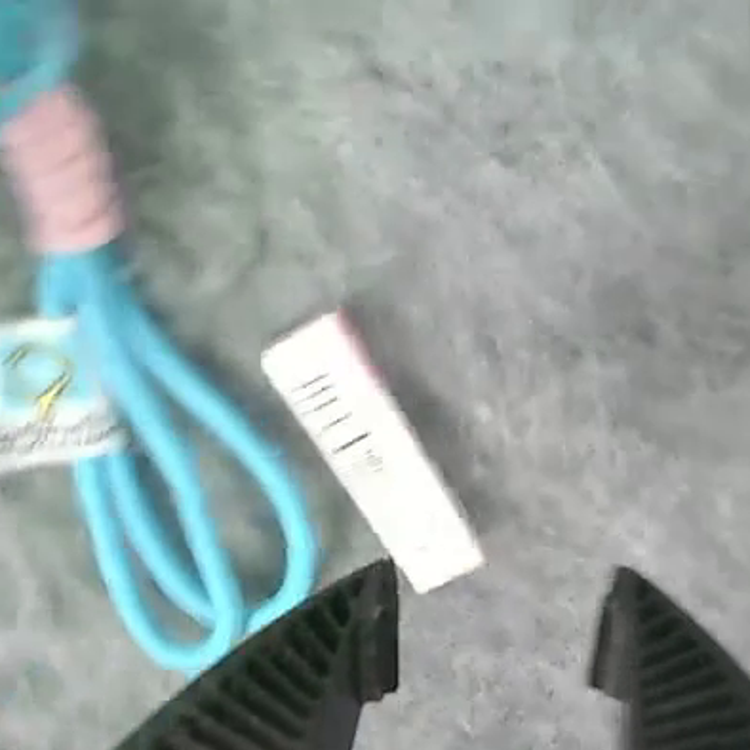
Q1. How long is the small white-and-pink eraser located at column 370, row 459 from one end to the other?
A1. 64 millimeters

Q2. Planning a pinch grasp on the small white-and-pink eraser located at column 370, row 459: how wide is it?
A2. 19 millimeters

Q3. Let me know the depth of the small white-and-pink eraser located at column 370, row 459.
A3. 181 millimeters

